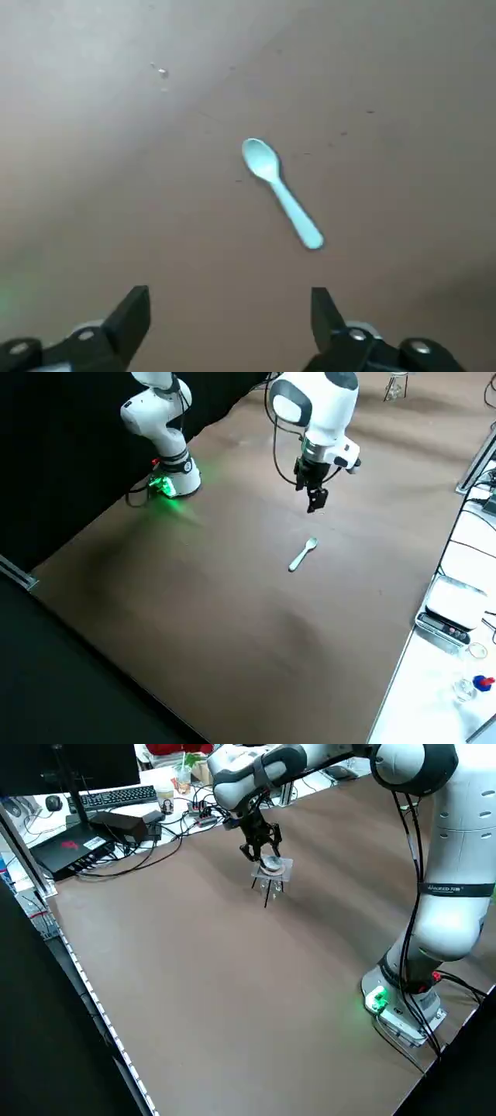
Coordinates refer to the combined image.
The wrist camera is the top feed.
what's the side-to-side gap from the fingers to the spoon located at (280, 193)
Right: 4.5 cm.
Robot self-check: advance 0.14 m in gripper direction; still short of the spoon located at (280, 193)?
Yes.
